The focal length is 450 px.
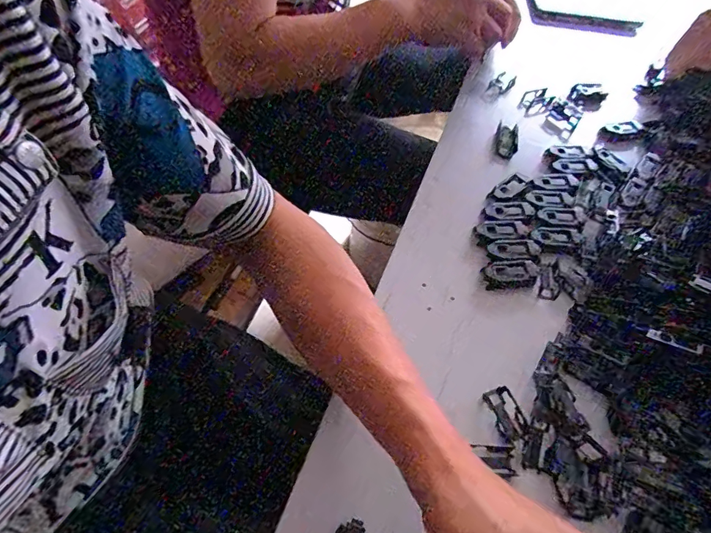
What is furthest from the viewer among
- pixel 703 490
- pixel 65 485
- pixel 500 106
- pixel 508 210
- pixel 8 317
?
pixel 500 106

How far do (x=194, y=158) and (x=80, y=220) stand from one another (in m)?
0.065

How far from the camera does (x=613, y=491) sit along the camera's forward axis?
290 millimetres

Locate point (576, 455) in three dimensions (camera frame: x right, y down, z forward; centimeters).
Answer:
(15.7, 13.3, 30.2)

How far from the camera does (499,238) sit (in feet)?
1.327

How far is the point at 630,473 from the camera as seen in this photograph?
0.295 m

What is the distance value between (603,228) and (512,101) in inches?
8.63

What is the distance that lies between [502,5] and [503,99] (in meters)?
0.106

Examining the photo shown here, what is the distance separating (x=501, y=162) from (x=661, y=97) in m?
0.264

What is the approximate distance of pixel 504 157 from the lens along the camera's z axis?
1.591ft

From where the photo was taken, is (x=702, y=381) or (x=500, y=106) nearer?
(x=702, y=381)

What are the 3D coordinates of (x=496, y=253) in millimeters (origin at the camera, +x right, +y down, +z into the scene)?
(130, -12, 397)

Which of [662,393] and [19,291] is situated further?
[662,393]

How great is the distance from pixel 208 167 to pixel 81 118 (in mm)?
68

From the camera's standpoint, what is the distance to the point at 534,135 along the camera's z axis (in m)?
0.508

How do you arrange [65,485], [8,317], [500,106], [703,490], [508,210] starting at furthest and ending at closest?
1. [500,106]
2. [508,210]
3. [65,485]
4. [703,490]
5. [8,317]

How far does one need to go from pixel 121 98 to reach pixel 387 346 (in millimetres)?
192

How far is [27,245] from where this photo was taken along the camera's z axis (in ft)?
0.695

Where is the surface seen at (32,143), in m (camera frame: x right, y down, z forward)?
(-0.136, -0.052, 0.202)

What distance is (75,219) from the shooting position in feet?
0.788

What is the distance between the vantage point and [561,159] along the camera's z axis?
18.69 inches

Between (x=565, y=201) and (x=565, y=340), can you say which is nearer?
(x=565, y=340)

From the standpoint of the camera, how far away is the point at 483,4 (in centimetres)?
48.1
